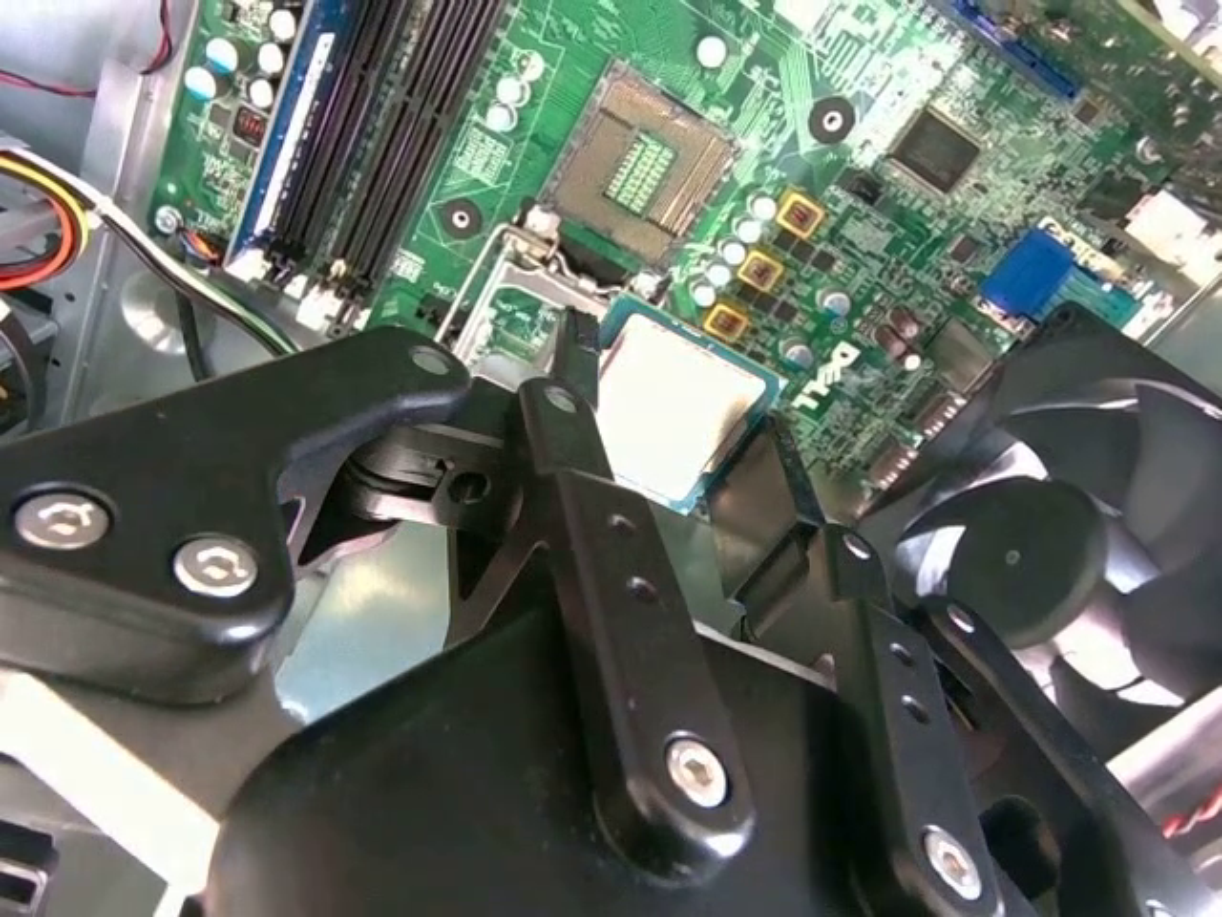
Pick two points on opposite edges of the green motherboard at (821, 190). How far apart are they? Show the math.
Real span ≈ 18.6 cm
Opposite edges: (476, 69), (1144, 305)
Span in pixels = √((1144 − 476)² + (305 − 69)²) = 708 px
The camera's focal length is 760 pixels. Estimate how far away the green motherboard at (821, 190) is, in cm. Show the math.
Depth = focal length × real span ÷ span in pixels = 760 × 18.6 ÷ 708 = 20.0 cm
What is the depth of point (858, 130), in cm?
20.4
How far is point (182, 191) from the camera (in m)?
0.21
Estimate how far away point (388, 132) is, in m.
0.20
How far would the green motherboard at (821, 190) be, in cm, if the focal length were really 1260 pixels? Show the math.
Depth = focal length × real span ÷ span in pixels = 1260 × 18.6 ÷ 708 = 33.1 cm
